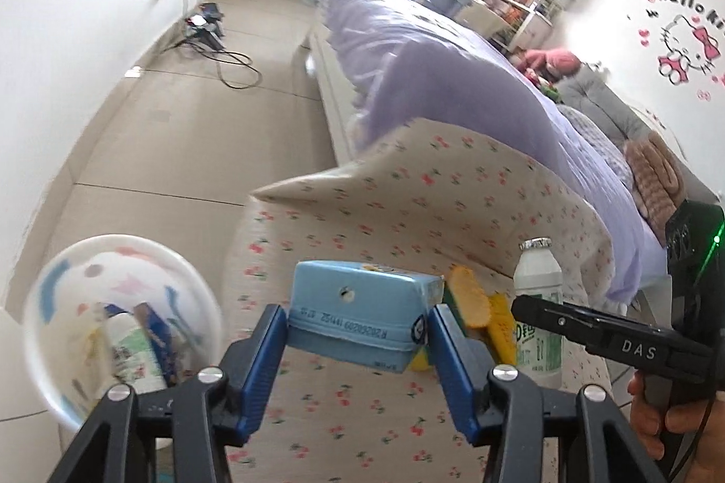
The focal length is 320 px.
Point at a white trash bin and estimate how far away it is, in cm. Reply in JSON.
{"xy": [123, 327], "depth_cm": 25.2}
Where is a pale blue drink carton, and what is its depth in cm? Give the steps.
Position in the image: (364, 308)
Edge pixels: (289, 302), (426, 326)
Size in the image = √((426 - 289)² + (326 - 302)²) = 139 px
True size ≈ 4.7 cm
Distance = focal length · true size / size in the image = 320 · 4.7 / 139 = 10.8 cm
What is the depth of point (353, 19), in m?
0.723
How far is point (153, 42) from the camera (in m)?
0.843
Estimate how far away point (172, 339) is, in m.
0.336
